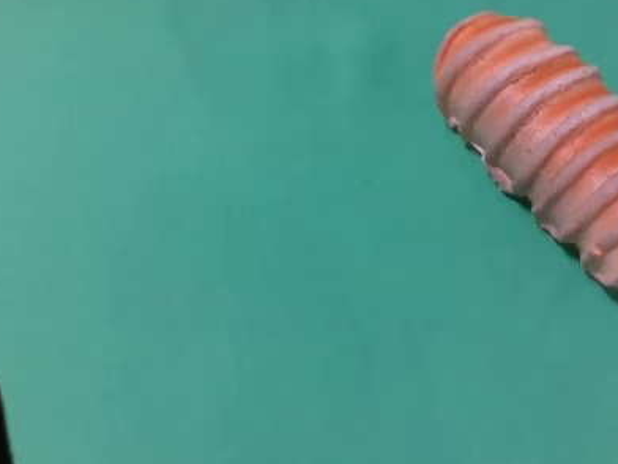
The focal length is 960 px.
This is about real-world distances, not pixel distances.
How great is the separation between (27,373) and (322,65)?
17.4 centimetres

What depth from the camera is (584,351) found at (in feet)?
1.091

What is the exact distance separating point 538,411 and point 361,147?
12.6 centimetres

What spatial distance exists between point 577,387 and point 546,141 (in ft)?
0.277

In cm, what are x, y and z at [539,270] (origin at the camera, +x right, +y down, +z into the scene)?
(8.5, 1.4, 35.1)

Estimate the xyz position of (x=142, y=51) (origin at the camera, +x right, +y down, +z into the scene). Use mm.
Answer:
(-71, -77, 412)

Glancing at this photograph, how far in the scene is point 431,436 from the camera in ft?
1.034

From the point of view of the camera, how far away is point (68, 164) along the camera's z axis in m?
0.377

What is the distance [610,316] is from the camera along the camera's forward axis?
0.340m

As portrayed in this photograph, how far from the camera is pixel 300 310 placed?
341 mm

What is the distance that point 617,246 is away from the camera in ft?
1.060

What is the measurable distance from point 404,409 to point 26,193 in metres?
0.164

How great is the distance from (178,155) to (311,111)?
58 mm

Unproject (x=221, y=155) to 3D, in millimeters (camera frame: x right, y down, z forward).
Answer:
(-35, -30, 381)

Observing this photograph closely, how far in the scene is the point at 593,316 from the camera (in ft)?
1.116

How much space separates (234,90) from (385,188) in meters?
0.079

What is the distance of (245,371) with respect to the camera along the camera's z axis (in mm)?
328

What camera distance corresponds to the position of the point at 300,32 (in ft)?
1.382
